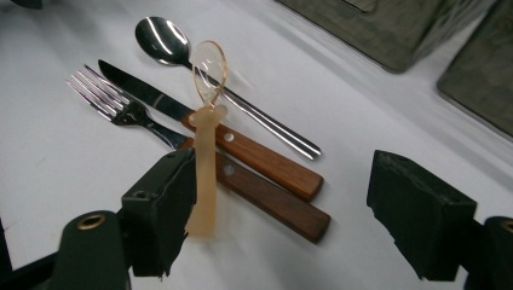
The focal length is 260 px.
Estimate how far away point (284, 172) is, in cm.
14.7
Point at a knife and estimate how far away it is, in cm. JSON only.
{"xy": [300, 180], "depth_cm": 14.3}
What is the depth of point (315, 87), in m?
0.190
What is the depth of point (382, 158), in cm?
9.1
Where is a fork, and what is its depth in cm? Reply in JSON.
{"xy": [114, 105], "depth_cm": 19.0}
